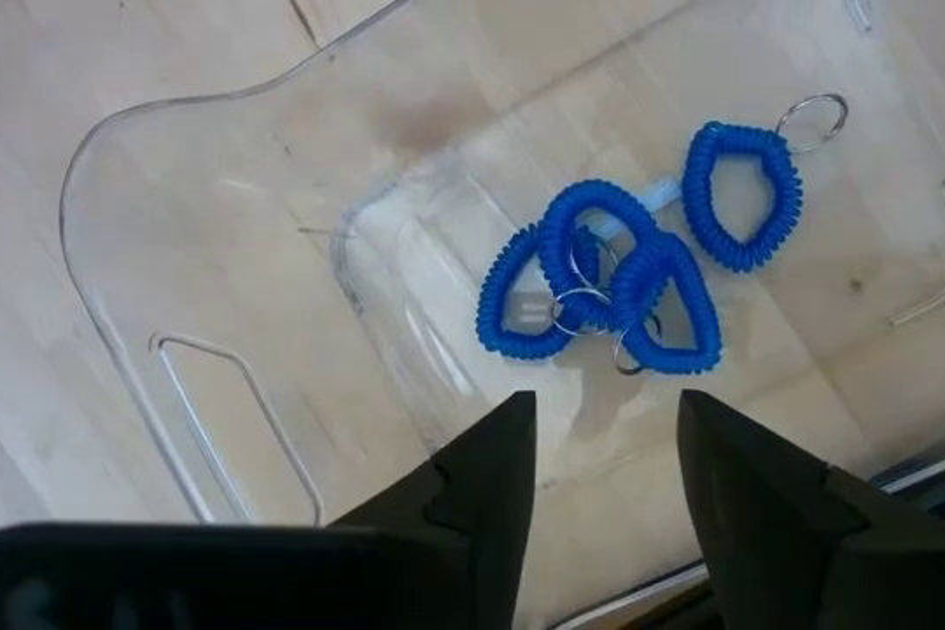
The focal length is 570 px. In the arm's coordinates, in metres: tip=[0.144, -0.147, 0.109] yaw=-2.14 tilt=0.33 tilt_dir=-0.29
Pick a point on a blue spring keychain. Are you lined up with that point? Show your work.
Blue spring keychain: at (608, 312)
Where the gripper would land: (596, 359)
Error right in the picture ~ 0.005 m
Error up in the picture ~ 0.020 m
Picture right, in the arm's axes = (cos(yaw), sin(yaw)) = (cos(-2.14), sin(-2.14)) = (-0.539, -0.842)
Picture up, in the arm's axes = (-sin(yaw), cos(yaw)) = (0.842, -0.539)
Move = error right * picture right + error up * picture up = 0.005 * (-0.539, -0.842) + 0.020 * (0.842, -0.539) = (0.014, -0.015) m
Goal = tip + move = (0.144, -0.147) + (0.014, -0.015) = (0.158, -0.162) m
Distance to move = sqrt(0.014**2 + (-0.015)**2) = 0.021 m
Lined up (within 0.02 m)? 0.021 >= 0.02, so no
